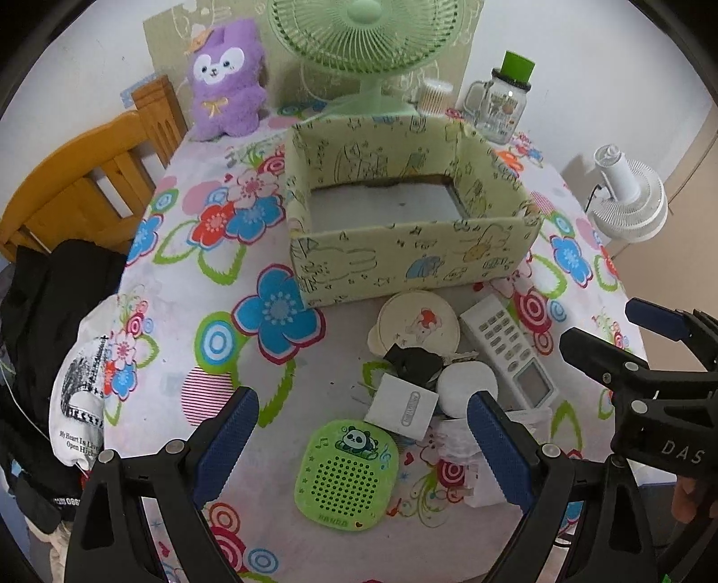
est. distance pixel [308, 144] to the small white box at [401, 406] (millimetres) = 249
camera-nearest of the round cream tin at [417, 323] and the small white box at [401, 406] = small white box
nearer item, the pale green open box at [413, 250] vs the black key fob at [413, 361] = pale green open box
